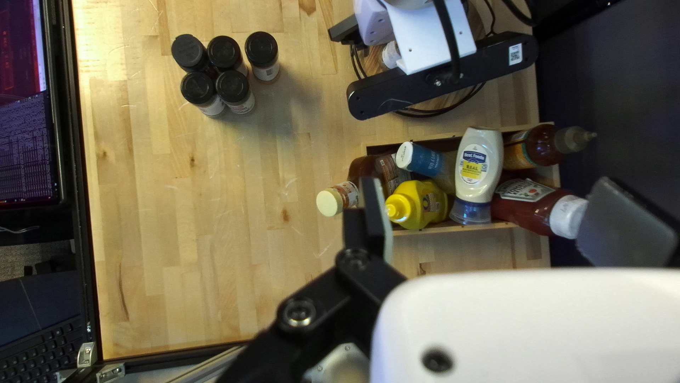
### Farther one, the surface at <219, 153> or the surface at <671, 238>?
The surface at <219, 153>

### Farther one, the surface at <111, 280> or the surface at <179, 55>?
The surface at <111, 280>

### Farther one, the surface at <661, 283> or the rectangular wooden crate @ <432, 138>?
The rectangular wooden crate @ <432, 138>

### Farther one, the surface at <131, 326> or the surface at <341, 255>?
The surface at <131, 326>

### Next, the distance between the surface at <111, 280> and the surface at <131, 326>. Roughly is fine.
3 inches

